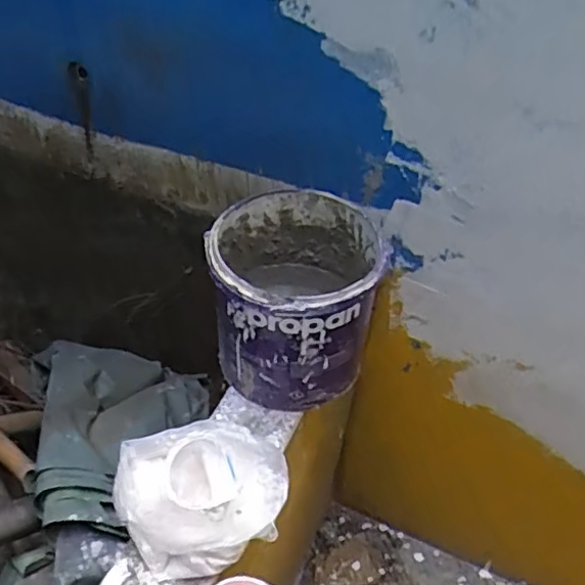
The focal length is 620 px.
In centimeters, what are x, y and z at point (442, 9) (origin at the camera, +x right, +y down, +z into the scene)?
(15.7, -29.6, 64.5)

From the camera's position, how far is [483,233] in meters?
0.81

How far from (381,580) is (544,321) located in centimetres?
72.4

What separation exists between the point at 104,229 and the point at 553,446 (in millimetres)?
893

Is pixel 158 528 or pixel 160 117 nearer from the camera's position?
pixel 158 528

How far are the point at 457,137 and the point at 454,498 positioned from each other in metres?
0.84

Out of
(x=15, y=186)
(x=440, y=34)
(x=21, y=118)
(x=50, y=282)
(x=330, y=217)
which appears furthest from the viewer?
(x=50, y=282)

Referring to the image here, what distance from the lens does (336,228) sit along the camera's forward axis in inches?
29.55

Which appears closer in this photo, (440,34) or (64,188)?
(440,34)

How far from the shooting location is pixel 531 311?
2.843 ft

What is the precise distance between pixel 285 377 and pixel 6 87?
0.74m

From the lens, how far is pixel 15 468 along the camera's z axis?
115.7 cm

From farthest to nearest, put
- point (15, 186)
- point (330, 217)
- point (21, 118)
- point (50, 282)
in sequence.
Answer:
point (50, 282) → point (15, 186) → point (21, 118) → point (330, 217)

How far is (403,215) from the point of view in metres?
0.84

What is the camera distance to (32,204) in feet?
3.79

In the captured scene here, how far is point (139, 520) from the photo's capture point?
56.9 centimetres

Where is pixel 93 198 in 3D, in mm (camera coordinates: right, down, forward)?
(-359, -169, 1112)

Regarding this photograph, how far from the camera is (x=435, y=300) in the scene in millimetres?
918

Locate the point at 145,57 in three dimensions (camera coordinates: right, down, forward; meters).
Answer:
(-0.242, -0.387, 1.016)

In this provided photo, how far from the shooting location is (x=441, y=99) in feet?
2.33

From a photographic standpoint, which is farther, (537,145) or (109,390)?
(109,390)

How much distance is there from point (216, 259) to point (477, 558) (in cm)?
105.6
